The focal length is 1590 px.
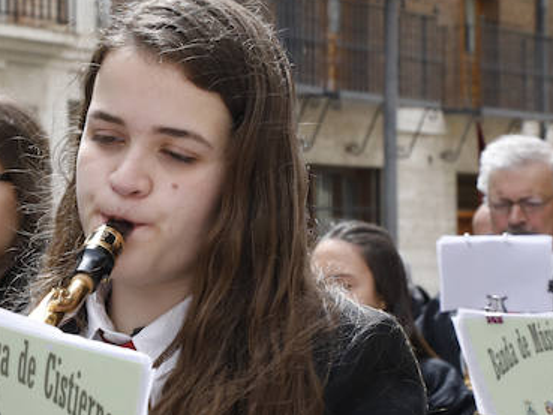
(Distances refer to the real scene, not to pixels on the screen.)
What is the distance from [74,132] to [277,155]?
20.2 inches

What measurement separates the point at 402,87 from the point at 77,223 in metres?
18.1

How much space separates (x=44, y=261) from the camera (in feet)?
8.67

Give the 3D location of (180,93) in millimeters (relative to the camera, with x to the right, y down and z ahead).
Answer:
(-140, -166, 2310)

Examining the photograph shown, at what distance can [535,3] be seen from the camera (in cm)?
2371

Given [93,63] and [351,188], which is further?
[351,188]

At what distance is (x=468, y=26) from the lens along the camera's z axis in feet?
72.0

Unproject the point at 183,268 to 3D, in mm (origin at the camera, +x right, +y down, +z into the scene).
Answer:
(-138, 92, 2360)

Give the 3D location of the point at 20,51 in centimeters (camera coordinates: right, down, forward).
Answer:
(-250, -152, 1536)

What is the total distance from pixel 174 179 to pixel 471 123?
1987 centimetres

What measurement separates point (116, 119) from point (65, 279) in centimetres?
33

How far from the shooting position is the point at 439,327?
20.9 feet

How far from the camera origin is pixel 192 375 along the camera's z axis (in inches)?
88.7

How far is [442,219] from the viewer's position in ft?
70.8

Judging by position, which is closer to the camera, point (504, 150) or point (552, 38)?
point (504, 150)

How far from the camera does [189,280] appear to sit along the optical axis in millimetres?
2388

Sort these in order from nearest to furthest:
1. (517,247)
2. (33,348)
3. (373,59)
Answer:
(33,348), (517,247), (373,59)

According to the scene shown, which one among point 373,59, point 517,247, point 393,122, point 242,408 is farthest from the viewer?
point 373,59

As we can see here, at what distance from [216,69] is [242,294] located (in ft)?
1.09

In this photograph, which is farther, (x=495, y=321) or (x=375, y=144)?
(x=375, y=144)

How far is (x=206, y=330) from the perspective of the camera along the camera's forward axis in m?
2.31

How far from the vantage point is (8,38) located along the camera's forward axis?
15.1 m

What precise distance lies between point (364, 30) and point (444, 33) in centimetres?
169
